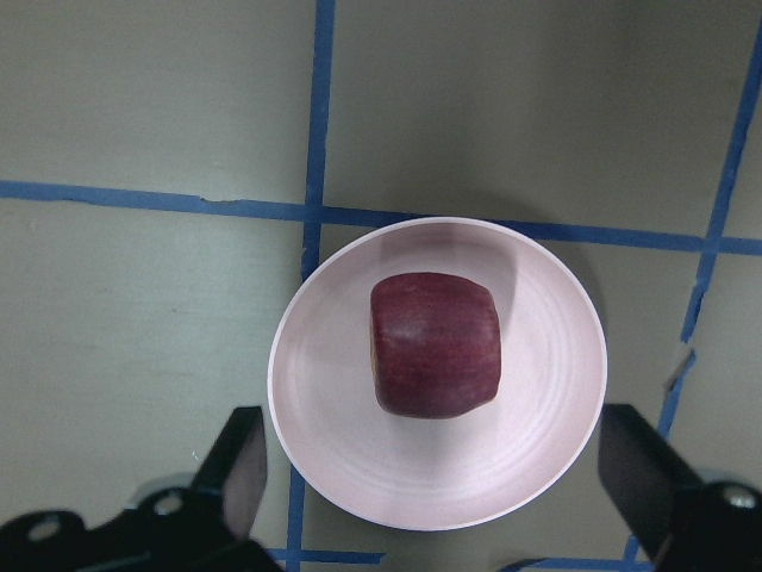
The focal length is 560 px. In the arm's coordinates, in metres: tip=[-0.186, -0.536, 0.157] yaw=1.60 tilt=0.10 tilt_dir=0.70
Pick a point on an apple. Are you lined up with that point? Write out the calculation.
Apple: at (435, 324)
Spot straight below the gripper: (403, 295)
Error right in the picture ≈ 0.014 m
Error up in the picture ≈ -0.010 m
Picture right, in the arm's axes = (cos(yaw), sin(yaw)) = (cos(1.60), sin(1.60)) = (-0.029, 1.000)
Picture up, in the arm's axes = (-sin(yaw), cos(yaw)) = (-1.000, -0.029)
Move = error right * picture right + error up * picture up = 0.014 * (-0.029, 1.000) + (-0.010) * (-1.000, -0.029) = (0.010, 0.014) m
Goal = tip + move = (-0.186, -0.536) + (0.010, 0.014) = (-0.176, -0.522) m
Length of the move = sqrt(0.010^2 + 0.014^2) = 0.017 m
Lined up (within 0.02 m)? 0.017 < 0.02, so yes
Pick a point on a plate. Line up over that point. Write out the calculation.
Plate: at (406, 473)
Spot straight below the gripper: (403, 295)
Error right in the picture ≈ 0.004 m
Error up in the picture ≈ -0.138 m
Picture right, in the arm's axes = (cos(yaw), sin(yaw)) = (cos(1.60), sin(1.60)) = (-0.029, 1.000)
Picture up, in the arm's axes = (-sin(yaw), cos(yaw)) = (-1.000, -0.029)
Move = error right * picture right + error up * picture up = 0.004 * (-0.029, 1.000) + (-0.138) * (-1.000, -0.029) = (0.138, 0.008) m
Goal = tip + move = (-0.186, -0.536) + (0.138, 0.008) = (-0.048, -0.528) m
Length of the move = sqrt(0.138^2 + 0.008^2) = 0.138 m
Lined up already (within 0.02 m)? 0.138 >= 0.02, so no
